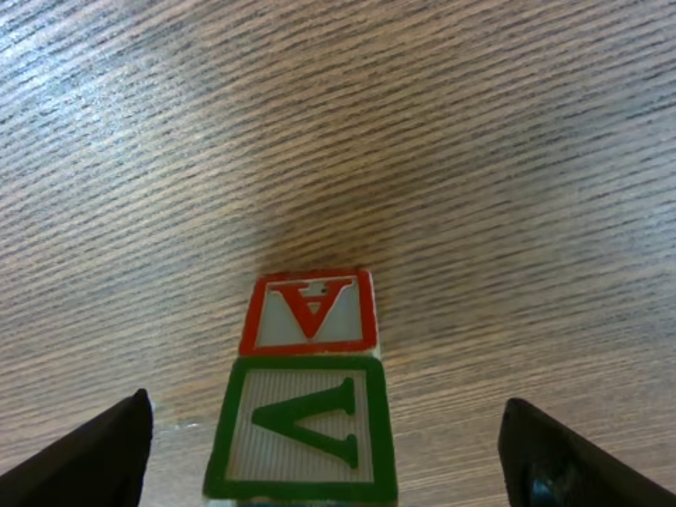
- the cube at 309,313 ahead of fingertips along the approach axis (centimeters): 1.4
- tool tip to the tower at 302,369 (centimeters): 1.5
